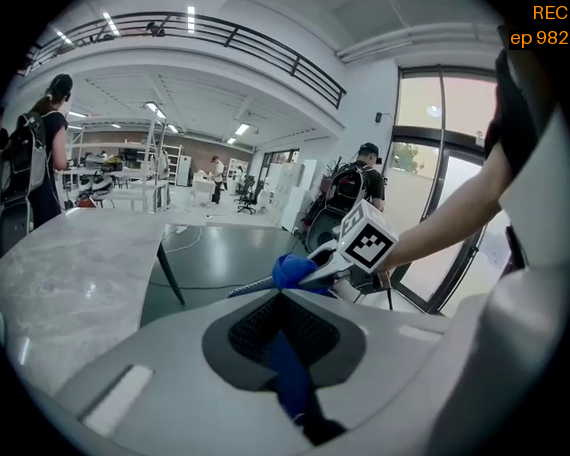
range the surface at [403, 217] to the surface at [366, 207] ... 2.46 meters
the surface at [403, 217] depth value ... 1.77 meters
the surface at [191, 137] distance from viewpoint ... 4.65 meters
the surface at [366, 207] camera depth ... 0.19 meters
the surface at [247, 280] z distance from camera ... 1.35 meters
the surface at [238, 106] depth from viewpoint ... 2.53 meters
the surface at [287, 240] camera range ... 2.65 meters
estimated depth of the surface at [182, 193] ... 4.26 meters
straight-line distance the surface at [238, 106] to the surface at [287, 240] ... 3.39 meters
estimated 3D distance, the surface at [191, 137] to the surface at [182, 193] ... 2.76 meters
